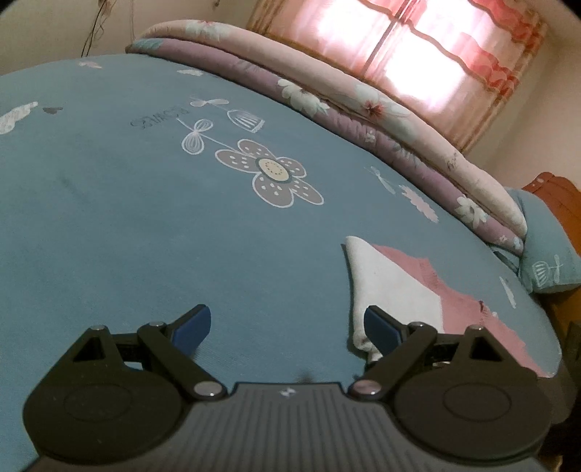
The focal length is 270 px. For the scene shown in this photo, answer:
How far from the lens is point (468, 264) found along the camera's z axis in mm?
560

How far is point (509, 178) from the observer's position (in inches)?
62.35

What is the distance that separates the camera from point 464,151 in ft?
6.313

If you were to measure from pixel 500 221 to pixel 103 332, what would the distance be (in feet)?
3.942

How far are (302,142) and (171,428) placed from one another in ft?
1.950

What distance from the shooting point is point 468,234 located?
77.5cm

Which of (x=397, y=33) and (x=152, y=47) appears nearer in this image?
(x=152, y=47)

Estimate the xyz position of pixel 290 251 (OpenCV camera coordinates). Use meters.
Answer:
(0.003, 0.006, 0.288)

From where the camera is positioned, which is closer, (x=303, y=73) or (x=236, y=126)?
(x=236, y=126)

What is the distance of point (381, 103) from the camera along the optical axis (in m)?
0.744

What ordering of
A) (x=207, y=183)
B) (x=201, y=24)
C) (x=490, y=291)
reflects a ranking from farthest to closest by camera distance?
(x=201, y=24) > (x=490, y=291) > (x=207, y=183)

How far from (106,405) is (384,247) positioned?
0.368 m

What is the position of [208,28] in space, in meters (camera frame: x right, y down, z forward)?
(-0.277, -0.763, 0.700)

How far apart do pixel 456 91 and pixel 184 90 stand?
87.87 inches

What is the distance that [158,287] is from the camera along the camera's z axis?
0.611 ft

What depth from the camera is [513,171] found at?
5.081 ft

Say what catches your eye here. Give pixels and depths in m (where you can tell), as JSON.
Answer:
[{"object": "wooden headboard", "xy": [559, 196]}, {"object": "blue pillow", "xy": [548, 254]}, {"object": "pink-curtained window", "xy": [417, 47]}, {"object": "folded floral quilt", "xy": [363, 109], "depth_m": 0.763}]

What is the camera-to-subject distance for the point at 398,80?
1779 mm
